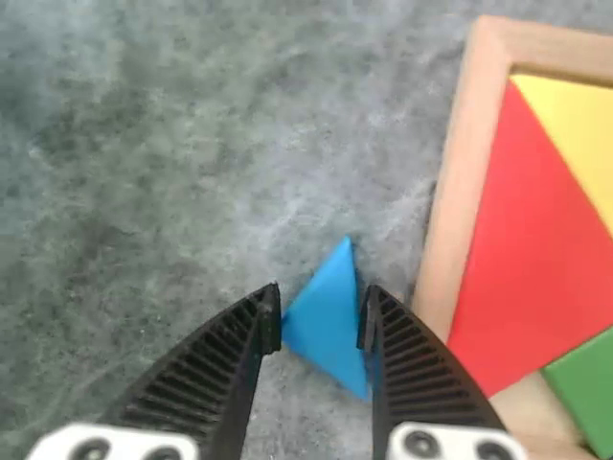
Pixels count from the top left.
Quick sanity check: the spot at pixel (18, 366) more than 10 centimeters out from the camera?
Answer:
yep
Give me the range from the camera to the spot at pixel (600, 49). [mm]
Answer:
Roughly 117 millimeters.
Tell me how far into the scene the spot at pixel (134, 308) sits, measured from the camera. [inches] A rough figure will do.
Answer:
I'd estimate 6 inches.
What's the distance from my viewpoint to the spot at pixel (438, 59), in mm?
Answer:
Roughly 126 millimeters.
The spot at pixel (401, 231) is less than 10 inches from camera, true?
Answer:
yep
